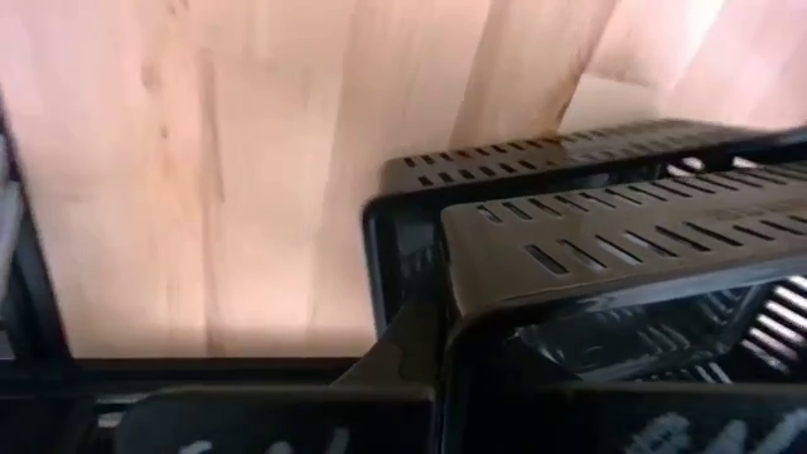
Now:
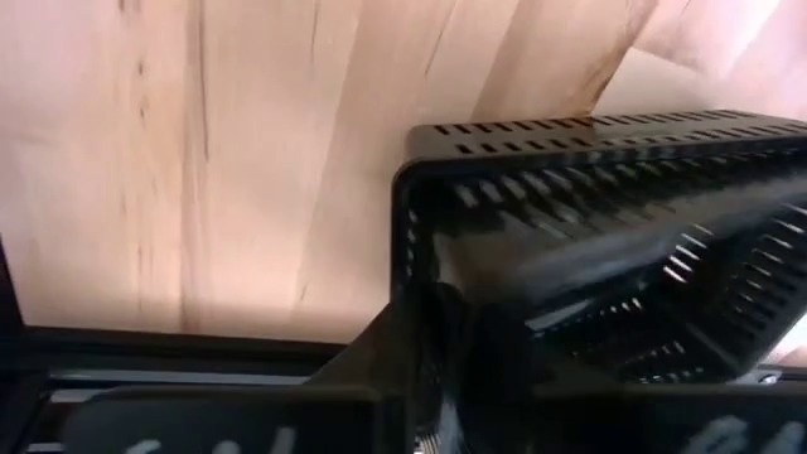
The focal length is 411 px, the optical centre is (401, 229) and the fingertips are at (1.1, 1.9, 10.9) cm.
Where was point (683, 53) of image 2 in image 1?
[632, 73]
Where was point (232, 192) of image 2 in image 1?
[245, 229]
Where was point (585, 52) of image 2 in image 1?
[543, 82]
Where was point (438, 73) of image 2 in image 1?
[414, 113]
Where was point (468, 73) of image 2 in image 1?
[441, 110]
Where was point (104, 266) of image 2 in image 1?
[139, 303]
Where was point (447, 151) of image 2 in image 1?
[410, 184]
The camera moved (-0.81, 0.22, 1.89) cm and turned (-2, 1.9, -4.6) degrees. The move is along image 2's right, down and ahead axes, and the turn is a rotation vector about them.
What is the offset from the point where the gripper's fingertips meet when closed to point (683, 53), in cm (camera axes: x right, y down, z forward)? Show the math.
Match in image 1: (632, 73)
Lens distortion: small
Corrected for the turn = (632, 73) rotated by (2, -1.9, 4.6) degrees = (629, 78)
Parallax in x = 629 - 683 = -54 px
Pixels from centre = 629 - 401 = 228 px
Depth = (focal length * move right - pixels from centre * move ahead) / parallax = (411 * (-0.81) - 228 * 1.89) / (-54) = (-332.91 - 430.92) / (-54) = -763.83 / (-54) = 14.1 cm
Right of the camera = (x - centre x) * depth / focal length = (683 - 401) * 14.1 / 411 = 9.7 cm
Down from the camera = (y - centre y) * depth / focal length = (53 - 229) * 14.1 / 411 = -6.0 cm
From the fingertips = (right, down, depth) - fingertips = (9.7, -6.0, 14.1) - (1.1, 1.9, 10.9) = (8.6, -7.9, 3.2) cm
If I closed now, would that point be between the fingertips? no
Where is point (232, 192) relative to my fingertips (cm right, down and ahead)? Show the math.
Match in image 1: (245, 229)
Lens distortion: small
Corrected for the turn = (245, 229) rotated by (2, -1.9, 4.6) degrees = (230, 201)
Parallax in y = 201 - 192 = 9 px, too small to triangulate
Depth by eye ~ 14.6 cm
Right of the camera = (x - centre x) * depth / focal length = (232 - 401) * 14.6 / 411 = -6.0 cm
Down from the camera = (y - centre y) * depth / focal length = (192 - 229) * 14.6 / 411 = -1.3 cm
From the fingertips = (right, down, depth) - fingertips = (-6.0, -1.3, 14.6) - (1.1, 1.9, 10.9) = (-7.1, -3.2, 3.7) cm
If I closed now, would that point be between the fingertips? no
